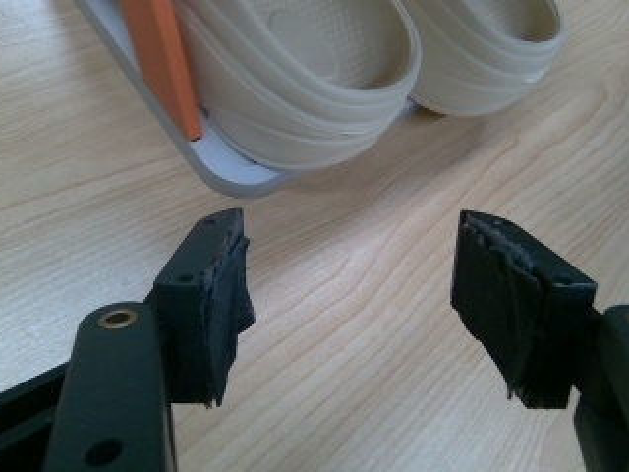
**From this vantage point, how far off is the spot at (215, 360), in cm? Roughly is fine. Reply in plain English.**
In this image, the depth of the spot at (215, 360) is roughly 8 centimetres.

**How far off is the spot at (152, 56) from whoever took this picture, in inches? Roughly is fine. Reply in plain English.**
Measured from the camera, the spot at (152, 56) is 7 inches away.

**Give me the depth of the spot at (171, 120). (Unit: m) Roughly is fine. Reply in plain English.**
The spot at (171, 120) is at a depth of 0.18 metres.

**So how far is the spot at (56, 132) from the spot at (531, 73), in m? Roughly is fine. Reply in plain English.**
The distance of the spot at (56, 132) from the spot at (531, 73) is about 0.22 metres.

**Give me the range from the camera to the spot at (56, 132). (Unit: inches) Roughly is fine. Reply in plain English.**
The estimated depth of the spot at (56, 132) from the camera is 7 inches.

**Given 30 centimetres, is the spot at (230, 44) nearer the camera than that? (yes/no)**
Yes.

